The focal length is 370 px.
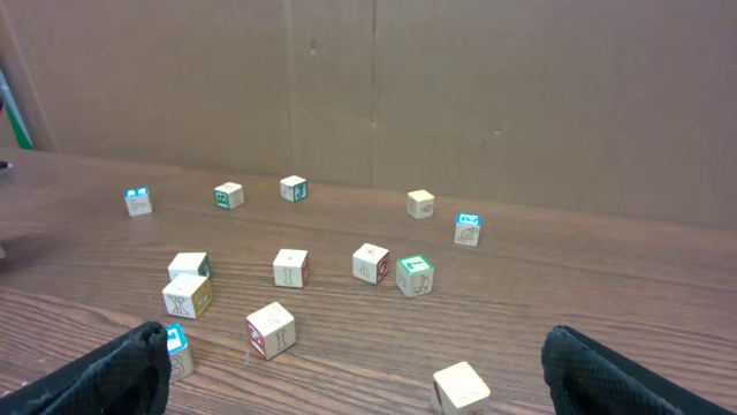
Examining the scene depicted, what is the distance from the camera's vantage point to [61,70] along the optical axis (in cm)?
74.2

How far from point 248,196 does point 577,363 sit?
58.7 cm

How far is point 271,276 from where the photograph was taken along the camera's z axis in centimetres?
42.3

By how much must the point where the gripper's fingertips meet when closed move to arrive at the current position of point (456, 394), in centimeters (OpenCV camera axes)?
(6.3, 9.4, 15.9)

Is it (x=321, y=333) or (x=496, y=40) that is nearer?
(x=321, y=333)

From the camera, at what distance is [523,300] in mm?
388

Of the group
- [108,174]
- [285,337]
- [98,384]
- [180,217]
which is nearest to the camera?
[98,384]

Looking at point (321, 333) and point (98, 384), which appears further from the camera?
point (321, 333)

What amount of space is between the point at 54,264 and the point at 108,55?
0.444m

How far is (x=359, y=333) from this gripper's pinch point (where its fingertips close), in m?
0.263

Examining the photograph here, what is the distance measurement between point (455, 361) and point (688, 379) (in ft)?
0.610

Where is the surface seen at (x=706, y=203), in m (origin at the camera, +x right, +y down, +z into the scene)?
(0.477, -0.003, 0.517)

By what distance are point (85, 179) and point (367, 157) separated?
529 mm

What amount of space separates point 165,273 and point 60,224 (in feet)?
0.787

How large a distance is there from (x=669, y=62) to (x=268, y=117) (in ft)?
1.887

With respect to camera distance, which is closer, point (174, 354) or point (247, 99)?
point (174, 354)

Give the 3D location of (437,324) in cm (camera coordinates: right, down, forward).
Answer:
(6.9, 11.3, 35.6)

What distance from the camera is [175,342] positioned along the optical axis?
29.1 cm

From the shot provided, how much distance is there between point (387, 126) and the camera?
592mm

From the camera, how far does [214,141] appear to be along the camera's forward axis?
70.3 cm

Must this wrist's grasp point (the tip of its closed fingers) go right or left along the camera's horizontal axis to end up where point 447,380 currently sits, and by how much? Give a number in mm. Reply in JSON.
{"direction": "right", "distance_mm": 59}

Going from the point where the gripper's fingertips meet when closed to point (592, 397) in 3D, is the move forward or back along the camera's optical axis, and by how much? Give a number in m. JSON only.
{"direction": "back", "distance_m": 0.018}

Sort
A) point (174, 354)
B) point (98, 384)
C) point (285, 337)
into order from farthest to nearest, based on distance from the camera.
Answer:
1. point (285, 337)
2. point (174, 354)
3. point (98, 384)

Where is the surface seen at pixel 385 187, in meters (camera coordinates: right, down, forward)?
(0.034, -0.032, 0.641)

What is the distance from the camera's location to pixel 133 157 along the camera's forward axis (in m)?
0.789

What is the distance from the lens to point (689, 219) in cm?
53.2

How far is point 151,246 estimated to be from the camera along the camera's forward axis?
0.477 metres
